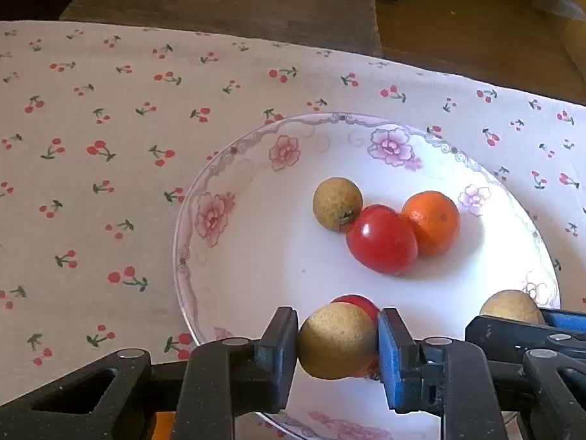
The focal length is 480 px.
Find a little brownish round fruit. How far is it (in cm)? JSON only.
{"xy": [338, 199], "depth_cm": 23.7}
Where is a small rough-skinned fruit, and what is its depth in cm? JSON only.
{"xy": [338, 336], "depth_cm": 13.7}
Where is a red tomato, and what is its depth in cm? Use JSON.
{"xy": [381, 237], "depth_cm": 22.4}
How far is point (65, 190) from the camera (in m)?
0.228
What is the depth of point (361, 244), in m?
0.224
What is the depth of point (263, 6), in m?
0.393
